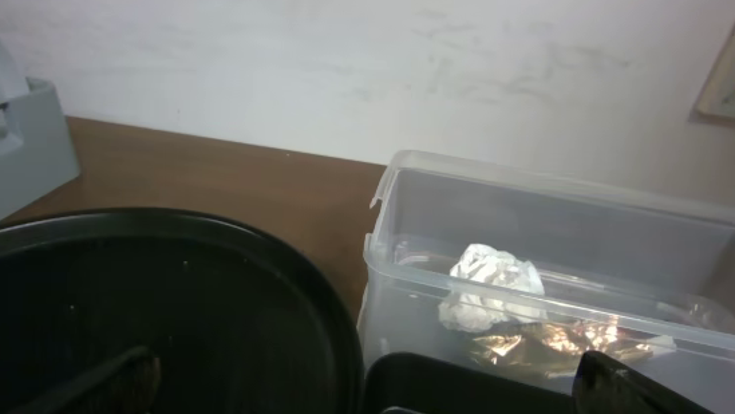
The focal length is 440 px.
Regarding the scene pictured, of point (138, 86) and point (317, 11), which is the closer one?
point (317, 11)

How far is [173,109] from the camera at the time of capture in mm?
629

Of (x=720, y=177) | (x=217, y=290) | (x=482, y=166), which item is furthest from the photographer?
(x=720, y=177)

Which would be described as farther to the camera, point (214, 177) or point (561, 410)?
point (214, 177)

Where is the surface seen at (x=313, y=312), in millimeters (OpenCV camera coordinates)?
(-42, 83, 339)

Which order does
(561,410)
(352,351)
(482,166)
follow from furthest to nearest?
(482,166) > (352,351) > (561,410)

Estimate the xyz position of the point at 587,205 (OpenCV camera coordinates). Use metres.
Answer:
(0.198, -0.001, 0.391)

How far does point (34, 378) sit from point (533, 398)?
12.13 inches

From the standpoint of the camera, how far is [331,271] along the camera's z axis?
1.312 feet

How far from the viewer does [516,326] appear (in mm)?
315

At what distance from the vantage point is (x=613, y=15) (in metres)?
0.51

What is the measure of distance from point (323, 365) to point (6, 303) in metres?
0.24

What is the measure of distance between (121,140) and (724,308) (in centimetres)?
72.4

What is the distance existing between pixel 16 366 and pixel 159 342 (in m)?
0.08

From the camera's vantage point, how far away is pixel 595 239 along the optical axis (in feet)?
1.33

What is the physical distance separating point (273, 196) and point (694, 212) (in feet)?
1.37

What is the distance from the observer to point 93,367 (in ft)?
0.91

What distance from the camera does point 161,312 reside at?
32.5 cm

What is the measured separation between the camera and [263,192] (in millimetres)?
515

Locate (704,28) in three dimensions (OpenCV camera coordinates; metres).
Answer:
(0.392, -0.207, 0.505)

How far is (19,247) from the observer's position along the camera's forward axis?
1.204 ft

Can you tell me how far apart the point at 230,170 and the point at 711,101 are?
608 mm

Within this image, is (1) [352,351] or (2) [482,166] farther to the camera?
(2) [482,166]
